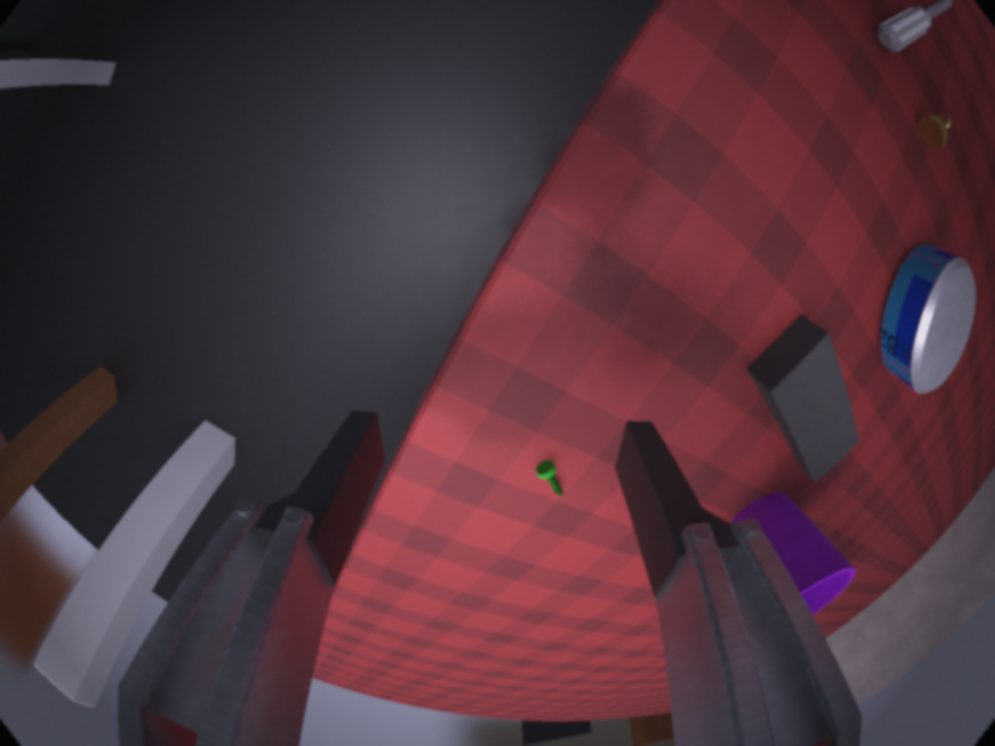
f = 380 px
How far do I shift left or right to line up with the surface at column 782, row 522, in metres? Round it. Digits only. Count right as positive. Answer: 0.17
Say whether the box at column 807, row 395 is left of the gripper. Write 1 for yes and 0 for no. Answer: 0
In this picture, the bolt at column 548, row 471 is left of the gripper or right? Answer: right
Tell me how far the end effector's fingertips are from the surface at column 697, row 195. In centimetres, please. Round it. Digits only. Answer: 12
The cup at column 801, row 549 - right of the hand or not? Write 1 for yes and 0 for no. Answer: 1
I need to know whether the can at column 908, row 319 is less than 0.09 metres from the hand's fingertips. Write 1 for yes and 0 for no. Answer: 0
